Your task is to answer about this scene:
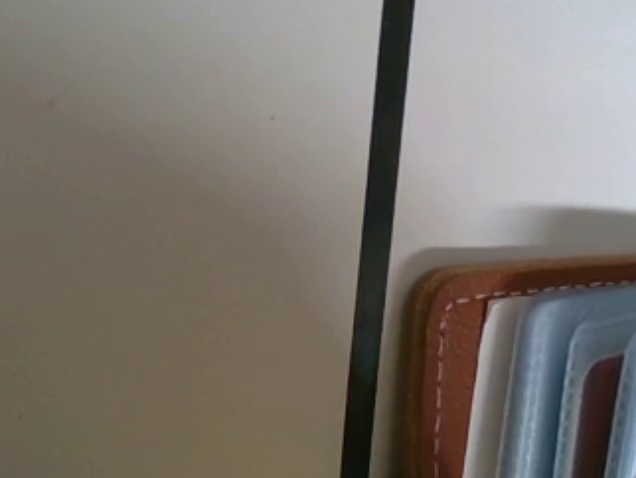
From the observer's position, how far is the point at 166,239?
0.072m

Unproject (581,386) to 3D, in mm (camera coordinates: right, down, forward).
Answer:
(31, 17, 88)

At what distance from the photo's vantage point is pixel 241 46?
71 millimetres

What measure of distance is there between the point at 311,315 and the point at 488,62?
0.113 ft

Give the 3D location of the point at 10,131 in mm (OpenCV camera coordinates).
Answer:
(-23, -8, 63)

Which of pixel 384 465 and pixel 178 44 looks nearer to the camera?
pixel 178 44

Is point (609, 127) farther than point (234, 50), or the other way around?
point (609, 127)

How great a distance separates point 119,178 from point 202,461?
2.9cm

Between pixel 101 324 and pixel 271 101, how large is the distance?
0.082 ft

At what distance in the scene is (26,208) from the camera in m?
0.065

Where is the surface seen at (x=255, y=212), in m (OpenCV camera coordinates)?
(-0.006, -0.003, 0.075)

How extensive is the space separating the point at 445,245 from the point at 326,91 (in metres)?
0.024

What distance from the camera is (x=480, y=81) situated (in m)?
0.086

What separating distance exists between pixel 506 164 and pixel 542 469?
0.122ft

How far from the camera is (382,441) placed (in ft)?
0.295

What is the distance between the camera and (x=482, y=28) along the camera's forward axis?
85 millimetres

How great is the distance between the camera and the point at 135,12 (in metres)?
0.066

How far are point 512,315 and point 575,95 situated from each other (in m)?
0.029

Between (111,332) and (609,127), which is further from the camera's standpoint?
(609,127)

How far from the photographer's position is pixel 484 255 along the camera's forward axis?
0.092 metres

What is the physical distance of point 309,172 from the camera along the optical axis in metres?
0.077
